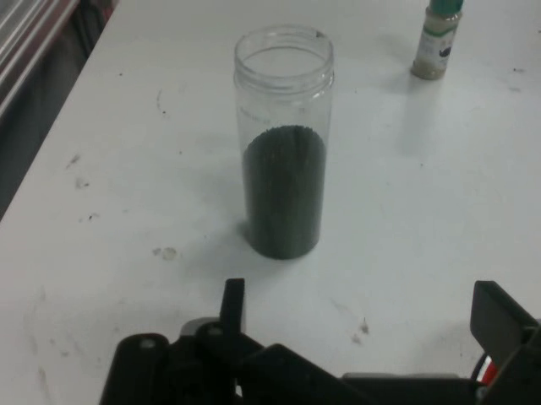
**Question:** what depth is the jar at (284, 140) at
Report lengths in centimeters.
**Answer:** Roughly 33 cm from the viewpoint.

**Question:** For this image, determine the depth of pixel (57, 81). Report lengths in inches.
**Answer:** Its depth is about 39 in.

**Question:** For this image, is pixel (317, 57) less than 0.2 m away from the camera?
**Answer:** No

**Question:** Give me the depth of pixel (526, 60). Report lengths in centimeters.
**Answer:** Close to 62 cm.

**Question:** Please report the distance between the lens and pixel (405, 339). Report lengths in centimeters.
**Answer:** Looks like 38 cm.

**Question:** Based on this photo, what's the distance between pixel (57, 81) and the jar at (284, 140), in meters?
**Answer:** I get 0.82 m.

